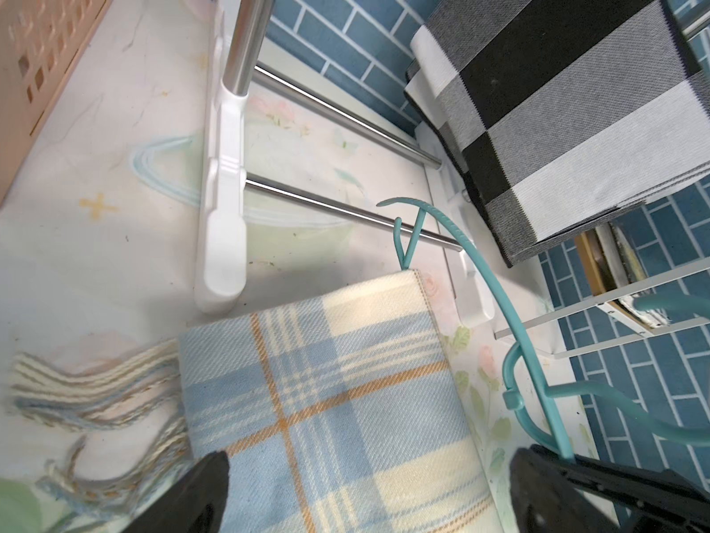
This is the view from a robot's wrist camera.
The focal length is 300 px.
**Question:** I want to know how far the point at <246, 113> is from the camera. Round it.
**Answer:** 15 inches

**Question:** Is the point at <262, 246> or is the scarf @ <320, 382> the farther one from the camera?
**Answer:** the point at <262, 246>

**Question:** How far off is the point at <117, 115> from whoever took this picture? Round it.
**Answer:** 11 inches

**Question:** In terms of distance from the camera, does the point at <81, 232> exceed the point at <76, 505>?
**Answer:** yes

